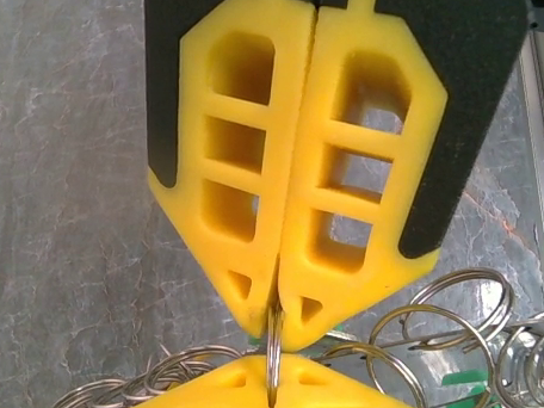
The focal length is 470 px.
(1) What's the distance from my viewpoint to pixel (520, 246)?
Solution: 25.8 centimeters
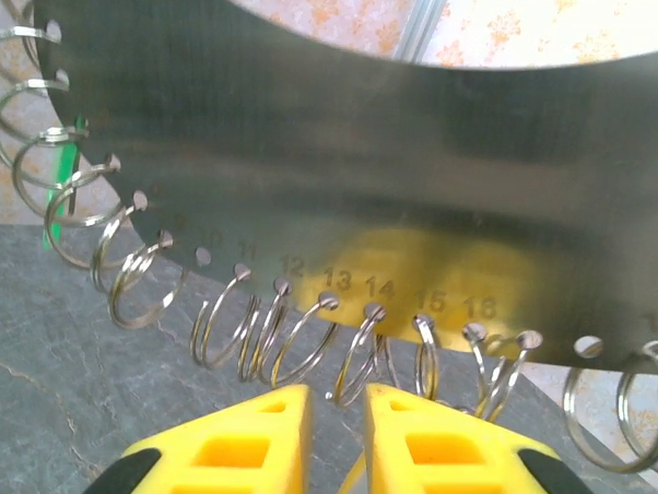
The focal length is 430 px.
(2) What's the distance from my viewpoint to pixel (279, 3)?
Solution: 58.9 centimeters
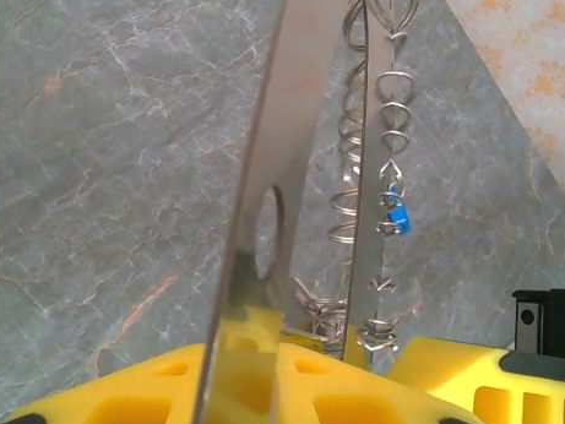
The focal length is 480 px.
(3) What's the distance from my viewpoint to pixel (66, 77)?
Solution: 34.8 centimeters
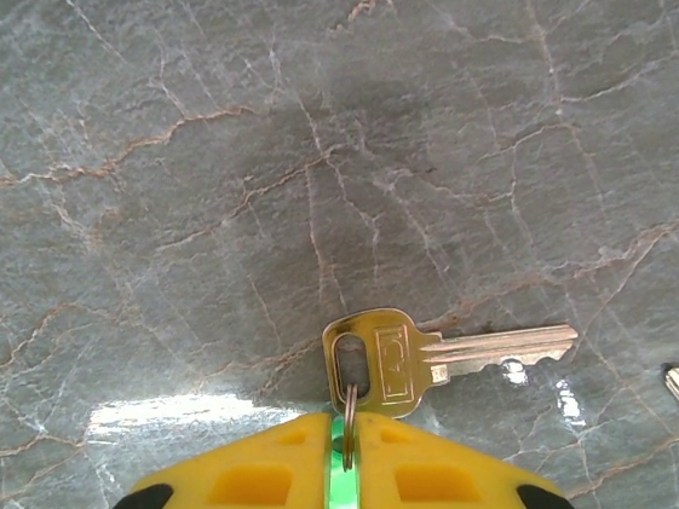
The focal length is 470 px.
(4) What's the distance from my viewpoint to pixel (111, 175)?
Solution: 9.4 centimeters
